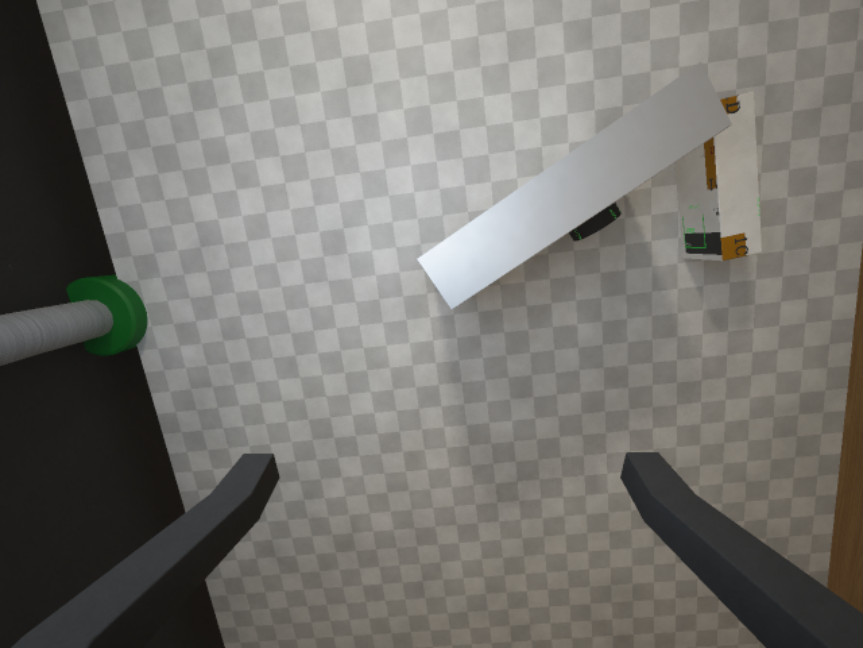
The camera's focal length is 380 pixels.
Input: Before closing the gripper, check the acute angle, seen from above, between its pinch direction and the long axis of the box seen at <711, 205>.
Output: approx. 79°
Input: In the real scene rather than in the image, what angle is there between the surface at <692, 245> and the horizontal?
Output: approx. 90°
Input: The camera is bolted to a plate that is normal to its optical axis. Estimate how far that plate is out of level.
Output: approx. 12°
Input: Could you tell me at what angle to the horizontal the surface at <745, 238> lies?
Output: approx. 0°
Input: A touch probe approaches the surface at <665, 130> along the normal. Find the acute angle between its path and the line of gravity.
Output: approx. 0°
